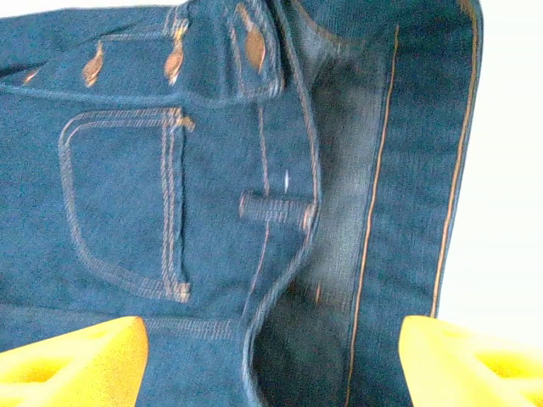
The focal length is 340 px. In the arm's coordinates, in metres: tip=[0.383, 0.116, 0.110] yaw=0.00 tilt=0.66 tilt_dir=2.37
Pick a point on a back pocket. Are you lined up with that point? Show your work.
Back pocket: pixel (128, 204)
Where the gripper would land if lowered vertically: (361, 270)
Error right in the picture ≈ -0.181 m
Error up in the picture ≈ 0.036 m
Picture right, in the arm's axes = (cos(yaw), sin(yaw)) = (cos(0.00), sin(0.00)) = (1.000, 0.000)
Picture up, in the arm's axes = (-sin(yaw), cos(yaw)) = (0.000, 1.000)
Move = error right * picture right + error up * picture up = -0.181 * (1.000, 0.000) + 0.036 * (0.000, 1.000) = (-0.181, 0.036) m
Target = tip + move = (0.383, 0.116) + (-0.181, 0.036) = (0.202, 0.152) m
Distance to move = sqrt((-0.181)^2 + 0.036^2) = 0.185 m
Lined up (within 0.02 m)? 0.185 >= 0.02, so no
